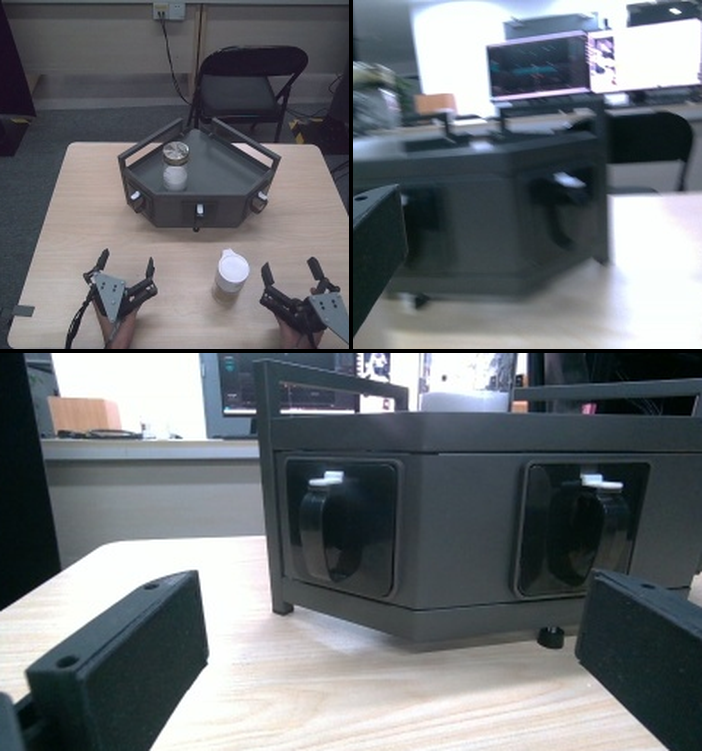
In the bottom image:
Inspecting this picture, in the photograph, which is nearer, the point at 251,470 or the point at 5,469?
the point at 5,469

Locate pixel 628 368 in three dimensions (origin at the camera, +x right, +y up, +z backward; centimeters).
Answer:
(97.0, 64.4, -135.8)

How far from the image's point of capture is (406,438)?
15.8 centimetres

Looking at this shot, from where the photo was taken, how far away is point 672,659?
2.70 inches

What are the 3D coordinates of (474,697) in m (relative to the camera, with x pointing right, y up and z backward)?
(0.050, -0.059, -0.157)

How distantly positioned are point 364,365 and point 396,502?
1.835 meters

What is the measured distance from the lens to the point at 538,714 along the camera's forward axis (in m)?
0.147

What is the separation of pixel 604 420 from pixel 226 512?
5.039ft

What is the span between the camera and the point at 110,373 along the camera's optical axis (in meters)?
3.063

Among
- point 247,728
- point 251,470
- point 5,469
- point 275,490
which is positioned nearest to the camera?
point 247,728

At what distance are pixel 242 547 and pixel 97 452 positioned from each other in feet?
4.443

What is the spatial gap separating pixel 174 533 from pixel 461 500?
1.581m

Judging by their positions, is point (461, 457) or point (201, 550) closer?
point (461, 457)

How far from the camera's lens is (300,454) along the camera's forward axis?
0.619 feet

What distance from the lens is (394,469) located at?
16.2 cm

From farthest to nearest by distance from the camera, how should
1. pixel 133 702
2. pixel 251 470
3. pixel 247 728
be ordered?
pixel 251 470
pixel 247 728
pixel 133 702

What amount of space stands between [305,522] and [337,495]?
18 mm

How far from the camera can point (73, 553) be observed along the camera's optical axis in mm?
1492

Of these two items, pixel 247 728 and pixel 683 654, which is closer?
pixel 683 654

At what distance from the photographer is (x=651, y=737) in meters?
0.134

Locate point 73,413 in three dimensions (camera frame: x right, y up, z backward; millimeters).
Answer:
(-2163, 1085, -3044)

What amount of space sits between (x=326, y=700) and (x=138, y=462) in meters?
1.567

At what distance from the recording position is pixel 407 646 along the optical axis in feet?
0.646
